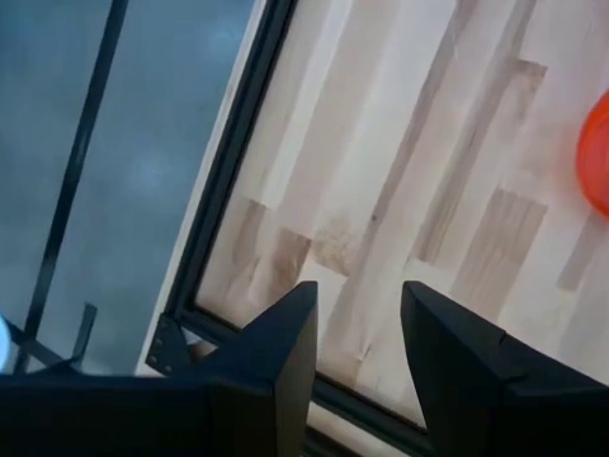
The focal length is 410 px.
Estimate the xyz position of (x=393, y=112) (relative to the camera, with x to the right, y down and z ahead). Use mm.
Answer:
(80, -103, 364)

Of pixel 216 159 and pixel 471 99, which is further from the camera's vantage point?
pixel 216 159

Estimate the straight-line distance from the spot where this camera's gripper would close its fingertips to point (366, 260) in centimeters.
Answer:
27.2

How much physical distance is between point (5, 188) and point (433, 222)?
6.293ft

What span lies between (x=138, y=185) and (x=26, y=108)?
640mm

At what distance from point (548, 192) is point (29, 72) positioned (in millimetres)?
1921

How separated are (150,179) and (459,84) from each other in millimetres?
1297

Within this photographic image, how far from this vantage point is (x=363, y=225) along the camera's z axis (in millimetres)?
377

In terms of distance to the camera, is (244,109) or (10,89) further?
(10,89)

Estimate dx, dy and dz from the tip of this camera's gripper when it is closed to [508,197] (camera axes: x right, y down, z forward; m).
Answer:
(0.155, -0.046, 0.224)

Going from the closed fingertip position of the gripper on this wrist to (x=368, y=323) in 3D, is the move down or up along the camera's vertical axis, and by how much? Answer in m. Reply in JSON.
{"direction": "down", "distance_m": 0.067}

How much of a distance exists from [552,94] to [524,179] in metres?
0.07

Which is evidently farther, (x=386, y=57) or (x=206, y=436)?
(x=386, y=57)

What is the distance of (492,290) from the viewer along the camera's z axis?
1.114 ft

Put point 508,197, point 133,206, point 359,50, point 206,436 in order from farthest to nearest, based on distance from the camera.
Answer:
point 133,206 > point 359,50 > point 508,197 > point 206,436

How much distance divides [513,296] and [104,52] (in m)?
1.63

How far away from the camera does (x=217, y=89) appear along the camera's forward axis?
134.3cm

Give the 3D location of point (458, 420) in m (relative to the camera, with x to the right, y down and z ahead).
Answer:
(0.028, 0.034, 0.071)

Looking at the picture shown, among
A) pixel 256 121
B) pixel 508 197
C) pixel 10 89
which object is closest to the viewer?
pixel 508 197

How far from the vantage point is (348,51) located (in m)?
0.38

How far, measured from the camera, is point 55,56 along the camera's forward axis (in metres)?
1.59

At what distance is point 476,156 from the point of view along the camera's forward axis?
1.119 feet

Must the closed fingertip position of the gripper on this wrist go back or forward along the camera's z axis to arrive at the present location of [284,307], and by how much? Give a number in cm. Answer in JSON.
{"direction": "back", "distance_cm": 2.2}

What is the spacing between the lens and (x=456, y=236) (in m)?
0.35

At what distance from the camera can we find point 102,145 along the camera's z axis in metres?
1.53

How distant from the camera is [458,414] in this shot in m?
0.07

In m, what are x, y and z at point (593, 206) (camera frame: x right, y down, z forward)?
(0.227, -0.017, 0.312)
